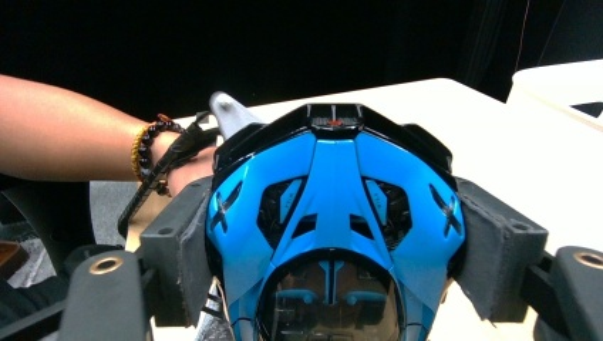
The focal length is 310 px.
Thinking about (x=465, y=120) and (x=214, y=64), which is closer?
(x=465, y=120)

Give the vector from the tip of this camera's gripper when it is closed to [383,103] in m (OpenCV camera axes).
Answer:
(0.141, -0.129, 0.449)

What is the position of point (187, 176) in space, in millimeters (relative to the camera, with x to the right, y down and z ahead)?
(-88, 5, 238)

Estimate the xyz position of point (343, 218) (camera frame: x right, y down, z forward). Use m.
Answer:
(0.010, 0.011, 0.070)

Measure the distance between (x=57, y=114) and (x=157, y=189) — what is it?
4.45 inches

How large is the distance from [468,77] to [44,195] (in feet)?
5.277

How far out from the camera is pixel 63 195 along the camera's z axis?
0.417 metres

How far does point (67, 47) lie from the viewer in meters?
0.811

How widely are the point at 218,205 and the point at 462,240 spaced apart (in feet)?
0.193

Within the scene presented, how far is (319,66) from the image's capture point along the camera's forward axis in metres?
1.244

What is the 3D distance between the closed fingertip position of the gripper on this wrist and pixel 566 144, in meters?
0.180

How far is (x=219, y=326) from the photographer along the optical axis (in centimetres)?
22.8

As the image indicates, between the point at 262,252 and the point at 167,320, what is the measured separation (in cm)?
2.4

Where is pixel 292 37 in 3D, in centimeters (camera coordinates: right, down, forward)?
(-3.2, -48.1, 111.8)

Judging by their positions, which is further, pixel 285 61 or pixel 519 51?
pixel 519 51

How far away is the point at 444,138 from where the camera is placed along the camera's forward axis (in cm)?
45.1

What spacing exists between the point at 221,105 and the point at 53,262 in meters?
0.501

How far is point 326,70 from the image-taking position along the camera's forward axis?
1.274 metres

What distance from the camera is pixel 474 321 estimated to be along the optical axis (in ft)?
0.750

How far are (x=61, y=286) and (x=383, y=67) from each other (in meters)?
1.372

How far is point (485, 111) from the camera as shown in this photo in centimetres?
51.9

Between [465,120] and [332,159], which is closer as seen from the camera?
[332,159]

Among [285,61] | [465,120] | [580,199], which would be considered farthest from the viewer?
[285,61]

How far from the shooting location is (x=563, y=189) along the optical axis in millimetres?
204

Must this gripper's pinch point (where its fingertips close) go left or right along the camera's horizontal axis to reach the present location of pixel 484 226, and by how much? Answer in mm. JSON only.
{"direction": "right", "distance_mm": 32}

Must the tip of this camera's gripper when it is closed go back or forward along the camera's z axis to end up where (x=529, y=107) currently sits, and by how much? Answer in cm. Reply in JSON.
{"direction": "forward", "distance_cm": 10.0}

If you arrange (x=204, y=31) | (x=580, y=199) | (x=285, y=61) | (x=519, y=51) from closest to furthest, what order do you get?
(x=580, y=199) → (x=204, y=31) → (x=285, y=61) → (x=519, y=51)
